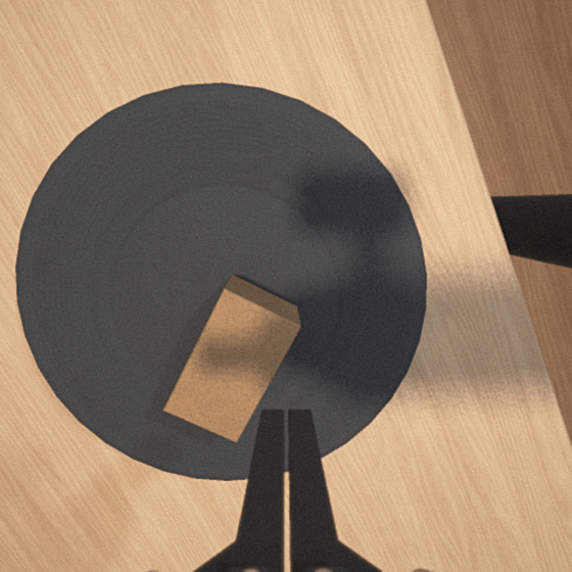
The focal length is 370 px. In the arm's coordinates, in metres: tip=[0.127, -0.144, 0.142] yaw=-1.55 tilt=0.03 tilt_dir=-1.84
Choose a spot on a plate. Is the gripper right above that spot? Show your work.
Plate: at (196, 224)
Where the gripper would land: (282, 340)
Gap right in the image ≈ -0.046 m
Gap up in the image ≈ 0.054 m
Image right, in the arm's axes = (cos(yaw), sin(yaw)) = (cos(-1.55), sin(-1.55)) = (0.021, -1.000)
Image up, in the arm's axes = (-sin(yaw), cos(yaw)) = (1.000, 0.021)
Move = gap right * image right + gap up * image up = -0.046 * (0.021, -1.000) + 0.054 * (1.000, 0.021) = (0.053, 0.047) m
New position = tip + move = (0.127, -0.144) + (0.053, 0.047) = (0.180, -0.097) m
Distance to move = sqrt(0.053^2 + 0.047^2) = 0.071 m
Lined up (within 0.02 m)? 0.071 >= 0.02, so no
